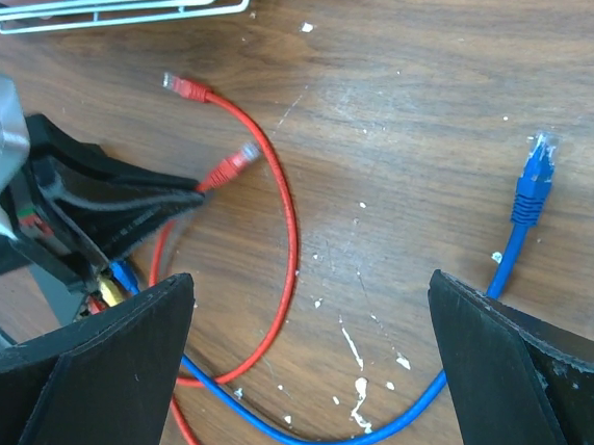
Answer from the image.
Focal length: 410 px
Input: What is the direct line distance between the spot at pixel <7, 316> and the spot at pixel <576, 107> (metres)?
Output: 0.632 m
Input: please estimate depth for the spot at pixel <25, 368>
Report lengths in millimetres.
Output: 66 mm
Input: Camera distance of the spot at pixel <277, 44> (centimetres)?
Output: 27.7 cm
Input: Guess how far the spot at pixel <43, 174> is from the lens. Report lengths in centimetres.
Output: 20.0 cm
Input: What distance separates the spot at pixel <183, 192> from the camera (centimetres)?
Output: 29.0 cm
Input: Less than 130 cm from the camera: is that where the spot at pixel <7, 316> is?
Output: yep
